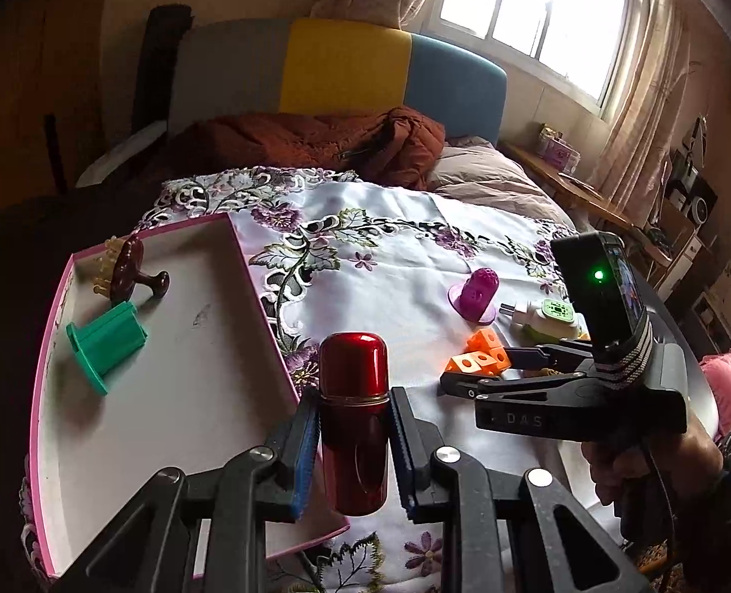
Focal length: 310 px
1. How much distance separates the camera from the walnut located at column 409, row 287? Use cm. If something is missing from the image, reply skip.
skip
2. Locate the brown jacket with one point. If something is missing from the image, reply skip.
column 320, row 138
3. So how far away from us is the small red bottle in this picture? Use cm. If something is missing from the image, reply skip.
10.2 centimeters
4. What's the distance to the spot at column 414, row 270 from the camera position? Use cm.
32.9 centimeters
5. Under 8.2 centimeters from the camera, the pink-edged tray located at column 184, row 390? (yes/no)
If something is missing from the image, reply skip.
No
